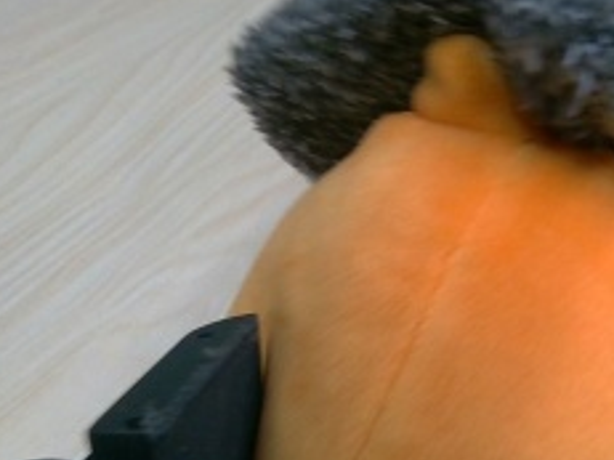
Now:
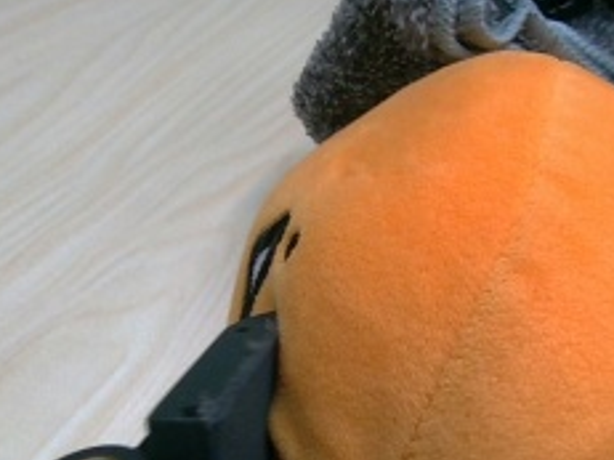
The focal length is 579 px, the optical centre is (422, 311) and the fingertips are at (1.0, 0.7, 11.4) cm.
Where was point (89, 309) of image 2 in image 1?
[120, 324]
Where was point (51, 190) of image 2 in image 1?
[88, 208]
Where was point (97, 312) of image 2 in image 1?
[127, 326]
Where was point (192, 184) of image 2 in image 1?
[218, 200]
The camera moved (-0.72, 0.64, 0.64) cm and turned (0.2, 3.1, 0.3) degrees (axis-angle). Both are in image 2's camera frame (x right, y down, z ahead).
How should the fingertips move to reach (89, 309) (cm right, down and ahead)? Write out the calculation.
Same point in image 1: (120, 324)
Lens distortion: small
With the camera's turn undone = (120, 324) rotated by (-0.2, -3.1, -0.3) degrees = (79, 328)
Shift in y = 328 - 309 = 19 px
Pixels from centre = 328 - 311 = 17 px
Depth = (focal length * move down - pixels from centre * move ahead) / shift = (579 * 0.64 - 17 * 0.64) / 19 = (370.56 - 10.88) / 19 = 359.68 / 19 = 18.9 cm
Right of the camera = (x - centre x) * depth / focal length = (89 - 422) * 18.9 / 579 = -10.9 cm
Down from the camera = (y - centre y) * depth / focal length = (309 - 311) * 18.9 / 579 = -0.1 cm
From the fingertips = (right, down, depth) - fingertips = (-10.9, -0.1, 18.9) - (1.0, 0.7, 11.4) = (-11.9, -0.8, 7.5) cm
Would the fingertips close on that exact spot? no
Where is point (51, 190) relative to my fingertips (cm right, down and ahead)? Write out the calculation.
Same point in image 1: (88, 208)
Lens distortion: small, but the parallax is too slight for a reliable depth
Depth ~ 23.1 cm
Right of the camera ~ -15.0 cm
Down from the camera ~ -4.9 cm
From the fingertips = (right, down, depth) - fingertips = (-15.0, -4.9, 23.1) - (1.0, 0.7, 11.4) = (-16.0, -5.6, 11.7) cm
Would the fingertips close on that exact spot? no
